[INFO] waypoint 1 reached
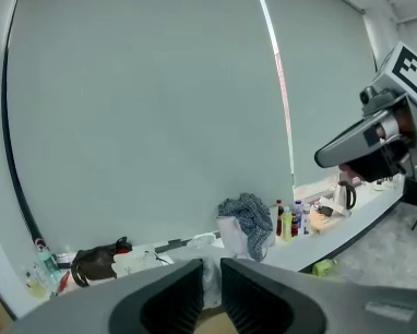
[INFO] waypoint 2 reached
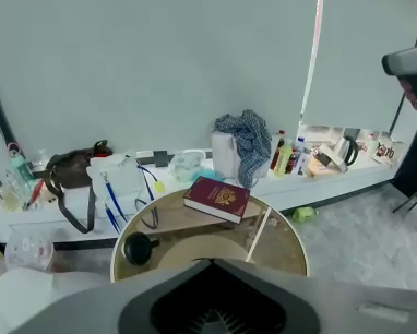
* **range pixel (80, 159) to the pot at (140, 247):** 59.7 centimeters
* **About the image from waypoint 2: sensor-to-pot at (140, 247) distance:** 41.1 centimeters
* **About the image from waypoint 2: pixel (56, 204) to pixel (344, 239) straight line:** 189.7 centimeters
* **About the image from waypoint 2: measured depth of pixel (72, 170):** 69.7 centimeters
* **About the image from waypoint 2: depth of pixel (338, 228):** 107.2 centimeters
